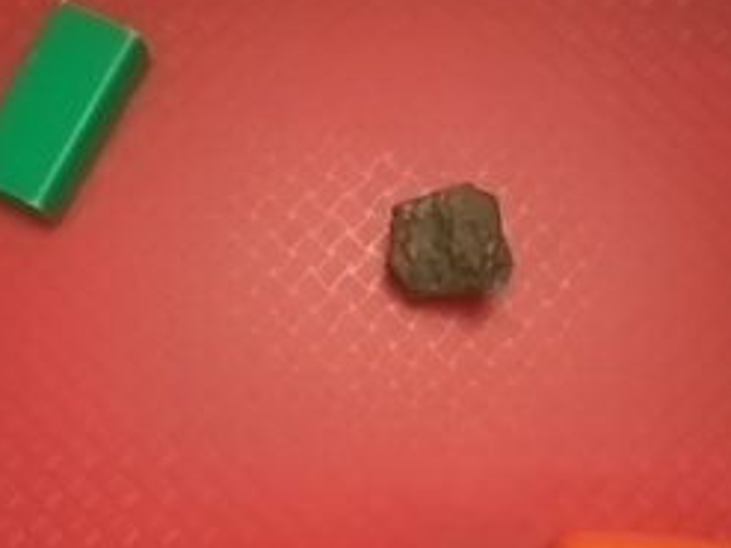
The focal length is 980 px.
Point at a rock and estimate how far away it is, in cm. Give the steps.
Pixel: (448, 244)
Edges: (389, 242), (507, 242)
Span in pixels = 507 - 389 = 118 px
True span: about 3.5 cm
Depth = focal length * true span / span in pixels = 980 * 3.5 / 118 = 29.1 cm
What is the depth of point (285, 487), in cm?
29.0
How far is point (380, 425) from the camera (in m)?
0.292
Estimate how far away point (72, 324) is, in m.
0.294
